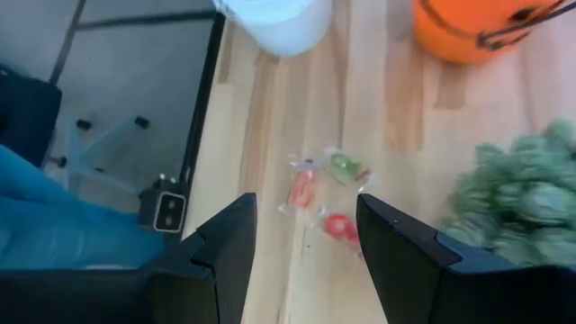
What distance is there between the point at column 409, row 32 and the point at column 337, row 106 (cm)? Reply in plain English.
That's roughly 12.7 centimeters.

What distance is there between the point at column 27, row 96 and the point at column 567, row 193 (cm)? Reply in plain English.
That's roughly 132.7 centimeters.

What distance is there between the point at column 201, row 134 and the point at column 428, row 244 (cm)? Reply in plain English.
That's roughly 36.2 centimeters.

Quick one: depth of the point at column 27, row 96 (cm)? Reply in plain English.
It's 97.3 centimeters away.

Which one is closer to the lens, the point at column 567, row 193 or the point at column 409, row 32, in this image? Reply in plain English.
The point at column 567, row 193 is nearer the lens.

